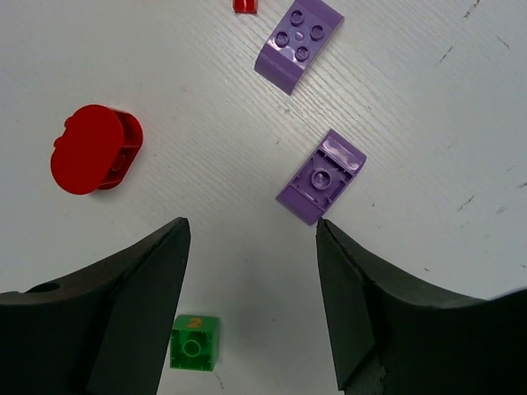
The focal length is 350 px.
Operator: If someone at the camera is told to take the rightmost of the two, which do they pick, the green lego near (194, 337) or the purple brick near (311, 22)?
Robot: The purple brick
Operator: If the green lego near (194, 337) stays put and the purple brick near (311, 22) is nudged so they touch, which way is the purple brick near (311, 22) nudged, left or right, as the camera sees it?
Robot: Left
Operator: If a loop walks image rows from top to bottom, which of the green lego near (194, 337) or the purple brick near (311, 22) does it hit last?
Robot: The green lego
